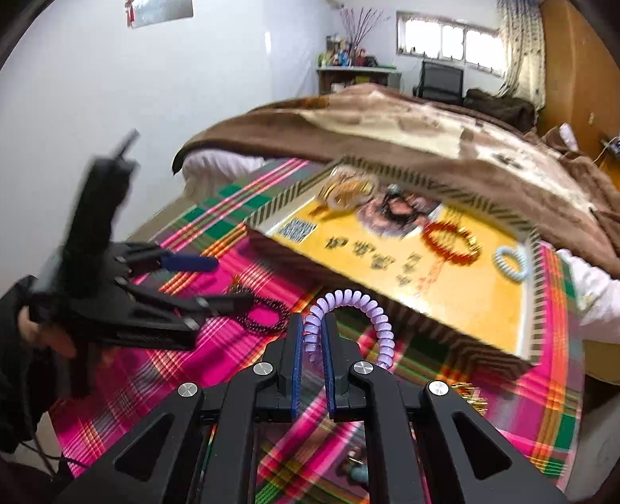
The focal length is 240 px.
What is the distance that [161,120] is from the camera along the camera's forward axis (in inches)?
39.94

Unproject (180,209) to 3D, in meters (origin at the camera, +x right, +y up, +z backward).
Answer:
(-0.801, 0.266, -1.340)

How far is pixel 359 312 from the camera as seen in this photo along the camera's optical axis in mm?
212

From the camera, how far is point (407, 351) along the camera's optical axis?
179mm

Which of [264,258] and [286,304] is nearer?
[286,304]

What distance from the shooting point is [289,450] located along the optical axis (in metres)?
0.13

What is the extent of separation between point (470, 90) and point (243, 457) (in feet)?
8.10

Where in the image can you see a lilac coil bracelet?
(365, 307)

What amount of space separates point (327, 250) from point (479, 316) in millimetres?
178

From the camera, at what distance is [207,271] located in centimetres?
23.3

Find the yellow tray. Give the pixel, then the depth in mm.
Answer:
(489, 306), 195 mm

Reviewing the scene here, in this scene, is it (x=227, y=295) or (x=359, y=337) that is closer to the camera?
(x=227, y=295)

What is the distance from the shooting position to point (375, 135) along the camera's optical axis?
2.209 ft

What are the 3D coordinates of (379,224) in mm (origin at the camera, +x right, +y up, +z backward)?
(86, 35, -294)

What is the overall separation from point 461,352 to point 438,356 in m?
0.02

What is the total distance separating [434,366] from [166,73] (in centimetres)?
157.8

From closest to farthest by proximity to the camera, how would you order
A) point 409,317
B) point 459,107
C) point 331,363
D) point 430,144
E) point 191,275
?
point 331,363
point 409,317
point 191,275
point 430,144
point 459,107

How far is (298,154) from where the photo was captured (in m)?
0.55

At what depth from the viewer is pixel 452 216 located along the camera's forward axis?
0.992 feet
